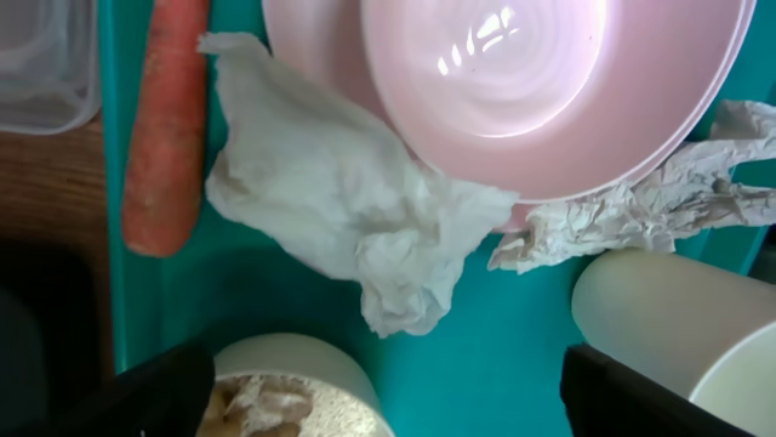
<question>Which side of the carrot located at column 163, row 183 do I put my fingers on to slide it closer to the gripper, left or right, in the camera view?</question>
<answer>left</answer>
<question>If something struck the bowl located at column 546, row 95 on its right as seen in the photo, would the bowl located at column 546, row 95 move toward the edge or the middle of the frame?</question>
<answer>the middle</answer>
